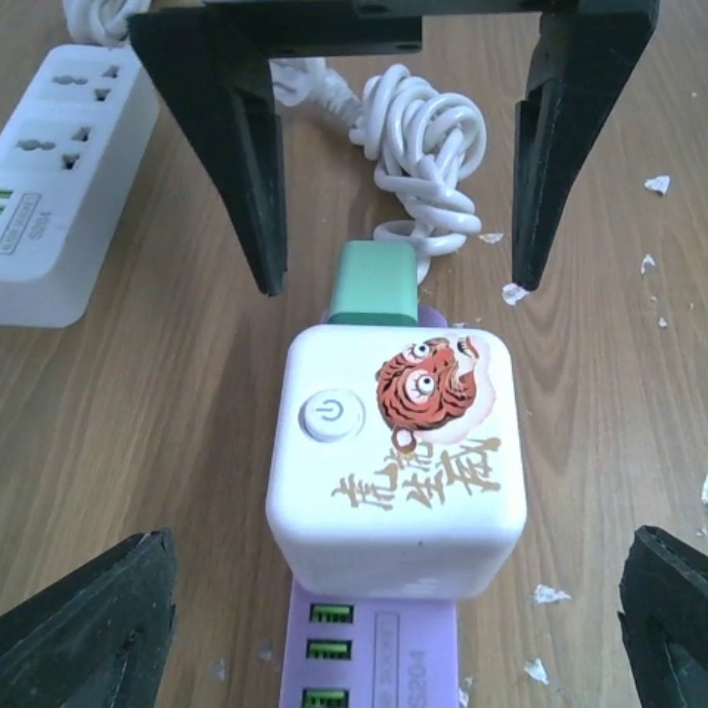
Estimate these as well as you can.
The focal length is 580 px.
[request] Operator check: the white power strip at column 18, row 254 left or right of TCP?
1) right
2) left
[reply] 2
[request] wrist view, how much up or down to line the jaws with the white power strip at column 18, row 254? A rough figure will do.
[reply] Up 12 mm
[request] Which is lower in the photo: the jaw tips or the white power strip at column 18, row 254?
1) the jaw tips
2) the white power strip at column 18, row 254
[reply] 1
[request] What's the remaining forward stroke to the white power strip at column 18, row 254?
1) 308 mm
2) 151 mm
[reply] 2
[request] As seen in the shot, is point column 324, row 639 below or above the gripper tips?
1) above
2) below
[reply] 2
